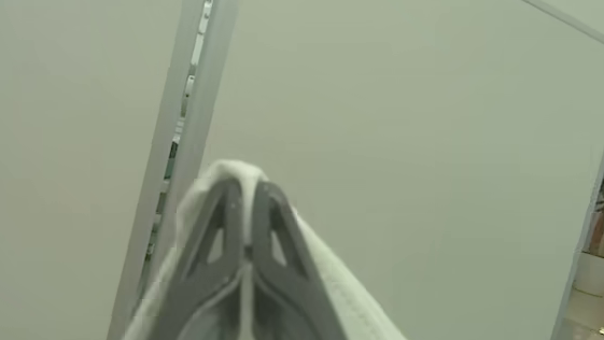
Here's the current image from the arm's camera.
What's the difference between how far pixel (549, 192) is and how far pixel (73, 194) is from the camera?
56.0 cm
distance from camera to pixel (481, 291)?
115.6 cm
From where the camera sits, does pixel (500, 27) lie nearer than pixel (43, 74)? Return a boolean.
false
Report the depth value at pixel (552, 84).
116.6 cm
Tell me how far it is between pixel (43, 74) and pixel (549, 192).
106.0 cm
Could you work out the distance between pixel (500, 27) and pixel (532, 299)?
61.8 cm
